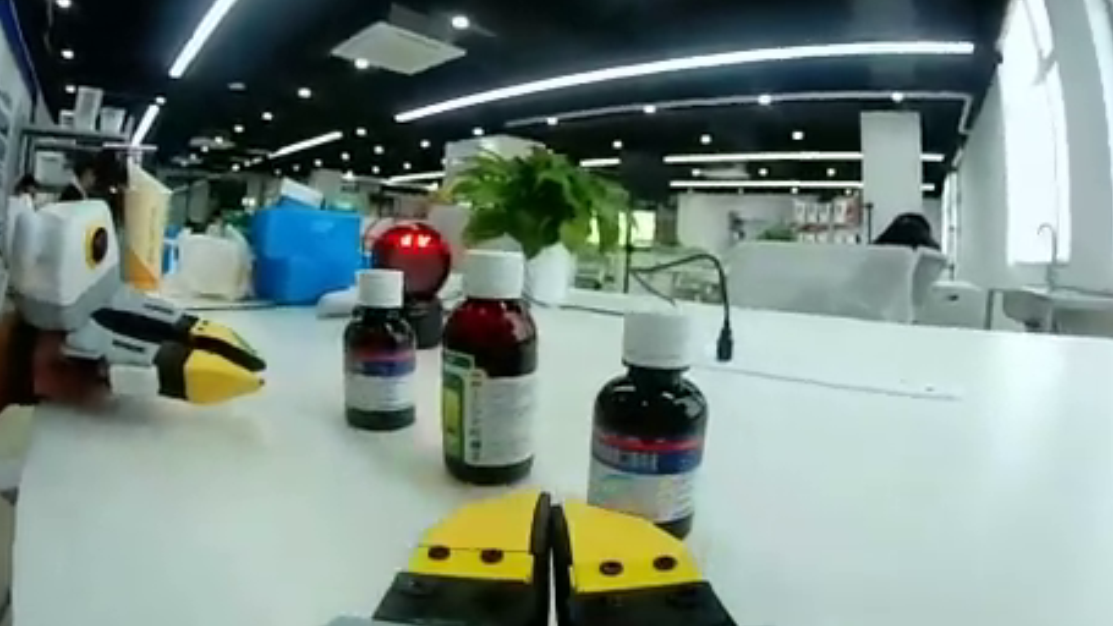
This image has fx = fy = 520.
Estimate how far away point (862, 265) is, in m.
1.021
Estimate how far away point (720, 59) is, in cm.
393.5
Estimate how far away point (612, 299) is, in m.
1.116
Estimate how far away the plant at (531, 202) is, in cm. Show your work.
Real size ≈ 30.3 cm
Edges: (471, 206), (625, 197)
Size in pixels = √((625 − 471)² + (206 − 197)²) = 154 px
Depth = focal length × real size / size in pixels = 520 × 30.3 / 154 = 102.3 cm
